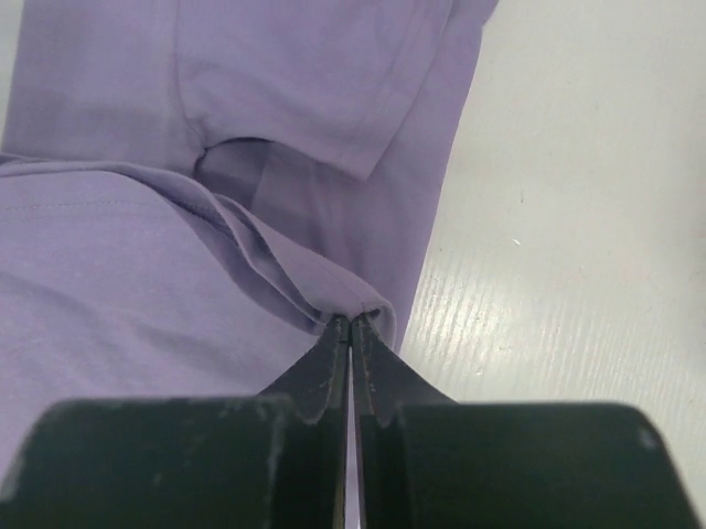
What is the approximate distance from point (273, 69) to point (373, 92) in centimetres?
5.4

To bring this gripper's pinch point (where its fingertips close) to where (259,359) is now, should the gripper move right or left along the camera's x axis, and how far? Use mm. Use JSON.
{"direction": "left", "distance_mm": 48}

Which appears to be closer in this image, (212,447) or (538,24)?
(212,447)

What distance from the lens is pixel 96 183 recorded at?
8.17 inches

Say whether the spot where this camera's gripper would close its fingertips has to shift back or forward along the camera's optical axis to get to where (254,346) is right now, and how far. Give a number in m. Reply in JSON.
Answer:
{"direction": "forward", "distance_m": 0.073}

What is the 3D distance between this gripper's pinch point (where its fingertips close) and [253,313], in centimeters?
8.5

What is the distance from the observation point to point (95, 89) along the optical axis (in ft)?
0.766

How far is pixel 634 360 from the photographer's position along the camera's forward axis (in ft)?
0.769

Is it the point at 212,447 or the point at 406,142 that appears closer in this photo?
the point at 212,447

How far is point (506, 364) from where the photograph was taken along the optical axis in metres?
0.237

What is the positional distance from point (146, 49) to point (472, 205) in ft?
0.643

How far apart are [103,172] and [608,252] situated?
263 mm

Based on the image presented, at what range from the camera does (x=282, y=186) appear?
0.232 metres

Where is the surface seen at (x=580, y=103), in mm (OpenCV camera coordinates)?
(122, -90, 229)

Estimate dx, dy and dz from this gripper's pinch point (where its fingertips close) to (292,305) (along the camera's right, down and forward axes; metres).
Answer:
(-0.029, 0.000, 0.061)

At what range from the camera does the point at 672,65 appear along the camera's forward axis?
227 millimetres

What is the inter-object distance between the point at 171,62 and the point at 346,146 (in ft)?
0.345

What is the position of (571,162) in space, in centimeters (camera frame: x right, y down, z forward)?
(11.8, -5.8, 23.1)

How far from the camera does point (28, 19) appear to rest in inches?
9.25

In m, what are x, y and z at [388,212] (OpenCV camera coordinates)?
(0.019, -0.031, 0.232)

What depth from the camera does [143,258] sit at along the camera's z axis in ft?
0.708

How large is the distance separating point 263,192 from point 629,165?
0.198 metres

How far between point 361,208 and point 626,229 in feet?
0.473

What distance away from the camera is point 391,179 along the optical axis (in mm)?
231
